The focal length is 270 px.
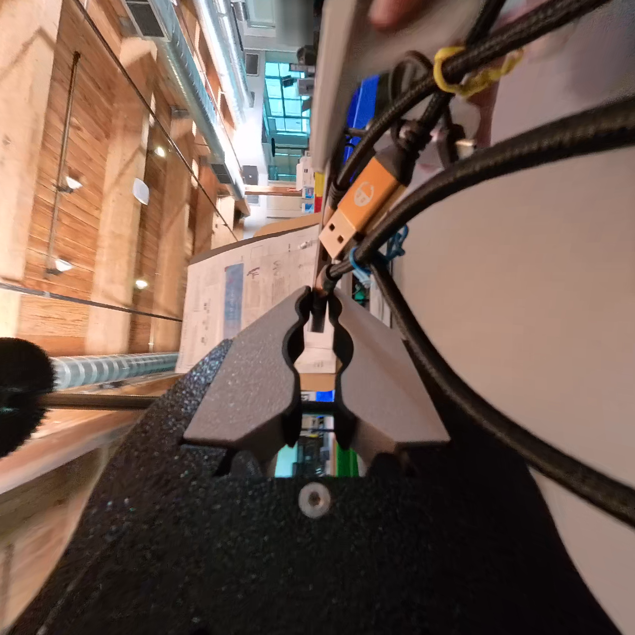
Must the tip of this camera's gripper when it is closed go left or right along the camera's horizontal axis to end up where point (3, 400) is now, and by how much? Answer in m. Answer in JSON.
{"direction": "left", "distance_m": 1.010}

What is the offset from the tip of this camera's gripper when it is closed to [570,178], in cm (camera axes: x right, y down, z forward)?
(14.9, -6.7, 0.4)

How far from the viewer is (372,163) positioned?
86 millimetres

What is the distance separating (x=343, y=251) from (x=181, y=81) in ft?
16.601

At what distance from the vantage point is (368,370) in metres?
0.084

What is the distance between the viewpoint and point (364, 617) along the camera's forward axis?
0.124ft

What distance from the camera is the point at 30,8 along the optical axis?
2124 millimetres

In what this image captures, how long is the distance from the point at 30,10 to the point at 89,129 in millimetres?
1001

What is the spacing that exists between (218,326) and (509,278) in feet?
1.791

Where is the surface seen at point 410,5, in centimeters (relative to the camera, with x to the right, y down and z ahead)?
(3.5, -11.7, 10.0)

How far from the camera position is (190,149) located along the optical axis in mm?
4690

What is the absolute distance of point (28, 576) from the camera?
246.1cm

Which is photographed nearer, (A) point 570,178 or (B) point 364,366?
(B) point 364,366

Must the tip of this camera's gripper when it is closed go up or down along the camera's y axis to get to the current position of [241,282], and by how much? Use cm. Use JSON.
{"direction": "up", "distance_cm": 6.3}

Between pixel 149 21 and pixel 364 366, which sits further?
pixel 149 21

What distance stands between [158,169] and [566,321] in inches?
219.76

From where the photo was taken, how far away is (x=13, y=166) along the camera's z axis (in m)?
1.993

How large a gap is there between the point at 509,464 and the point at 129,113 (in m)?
4.883

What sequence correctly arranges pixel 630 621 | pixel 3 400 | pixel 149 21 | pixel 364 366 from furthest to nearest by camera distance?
pixel 149 21 → pixel 3 400 → pixel 630 621 → pixel 364 366

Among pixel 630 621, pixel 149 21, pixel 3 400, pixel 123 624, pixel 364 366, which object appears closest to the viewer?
pixel 123 624

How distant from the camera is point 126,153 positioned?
331.8 cm

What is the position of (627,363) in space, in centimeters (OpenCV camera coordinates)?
(14.6, 2.2, 12.5)

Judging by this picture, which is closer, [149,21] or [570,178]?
[570,178]

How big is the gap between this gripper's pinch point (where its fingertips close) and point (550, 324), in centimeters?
14.7

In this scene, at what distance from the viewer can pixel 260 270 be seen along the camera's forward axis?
1.854 feet

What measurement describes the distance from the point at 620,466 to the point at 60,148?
4.151 meters

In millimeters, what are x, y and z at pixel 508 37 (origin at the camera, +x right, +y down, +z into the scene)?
(46, -67, 64)
